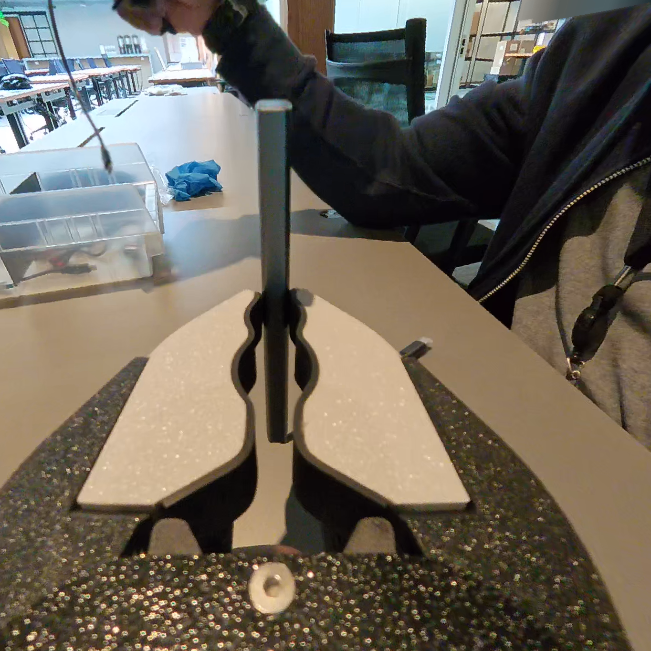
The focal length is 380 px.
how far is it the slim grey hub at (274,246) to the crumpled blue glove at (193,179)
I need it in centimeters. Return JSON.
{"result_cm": 61.4}
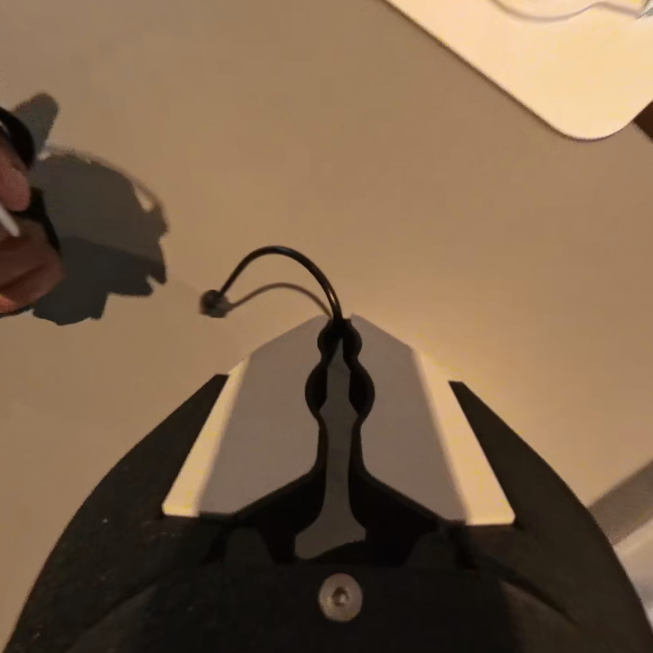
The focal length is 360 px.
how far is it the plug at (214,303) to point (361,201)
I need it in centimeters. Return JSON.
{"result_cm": 11.7}
